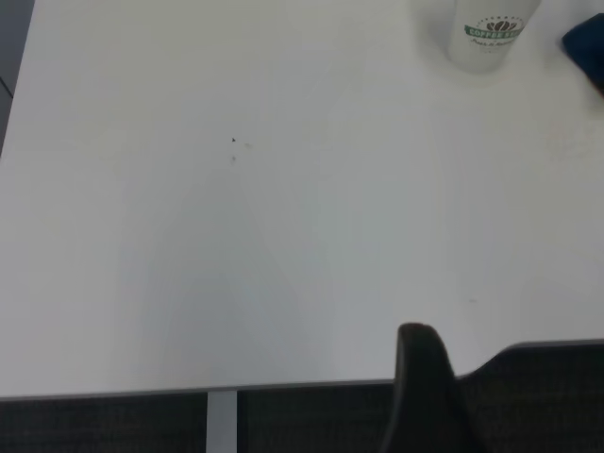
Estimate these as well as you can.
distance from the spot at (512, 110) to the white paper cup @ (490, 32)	0.086 meters
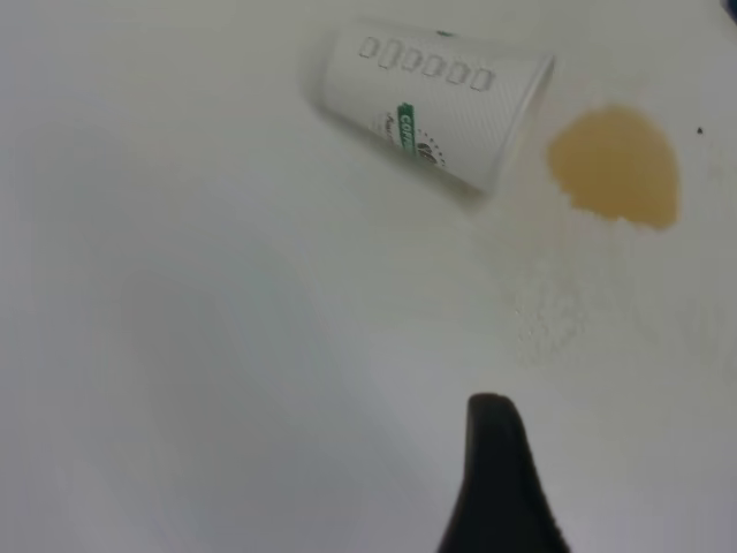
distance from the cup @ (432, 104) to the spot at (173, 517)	0.285 meters
